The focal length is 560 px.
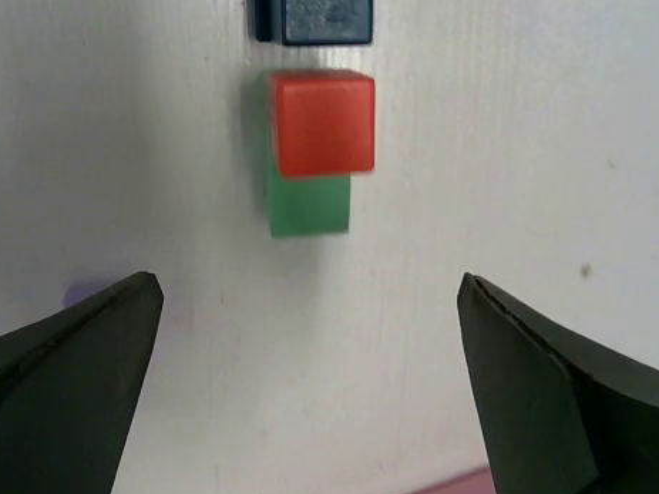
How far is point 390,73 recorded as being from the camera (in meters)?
0.22

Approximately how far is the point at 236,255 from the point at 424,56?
11.3 centimetres

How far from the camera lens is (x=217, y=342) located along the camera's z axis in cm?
25.2

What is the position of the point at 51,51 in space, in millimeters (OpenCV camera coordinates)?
(-98, -69, 194)

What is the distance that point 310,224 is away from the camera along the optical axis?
0.682ft

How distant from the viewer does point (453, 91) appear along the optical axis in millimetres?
230

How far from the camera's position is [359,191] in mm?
239

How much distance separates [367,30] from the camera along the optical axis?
6.74 inches

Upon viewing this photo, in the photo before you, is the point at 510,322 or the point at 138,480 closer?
the point at 510,322

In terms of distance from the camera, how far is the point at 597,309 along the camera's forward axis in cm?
29.2

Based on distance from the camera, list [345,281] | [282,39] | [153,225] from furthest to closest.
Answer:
[345,281], [153,225], [282,39]

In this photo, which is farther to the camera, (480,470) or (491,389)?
(480,470)

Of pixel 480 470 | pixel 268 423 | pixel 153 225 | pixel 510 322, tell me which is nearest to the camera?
pixel 510 322

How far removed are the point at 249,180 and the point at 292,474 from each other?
15.8cm

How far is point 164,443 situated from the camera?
267 millimetres

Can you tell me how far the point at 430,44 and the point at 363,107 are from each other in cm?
7.6

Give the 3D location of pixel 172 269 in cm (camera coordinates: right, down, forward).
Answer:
(-6.6, 0.9, 23.5)

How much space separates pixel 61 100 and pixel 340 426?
0.20m

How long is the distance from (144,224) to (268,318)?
69 mm

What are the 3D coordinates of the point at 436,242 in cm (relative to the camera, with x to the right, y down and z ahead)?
(4.9, -0.2, 25.6)

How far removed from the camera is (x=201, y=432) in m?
0.27

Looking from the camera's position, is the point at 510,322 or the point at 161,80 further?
the point at 161,80

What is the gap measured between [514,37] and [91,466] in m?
0.21
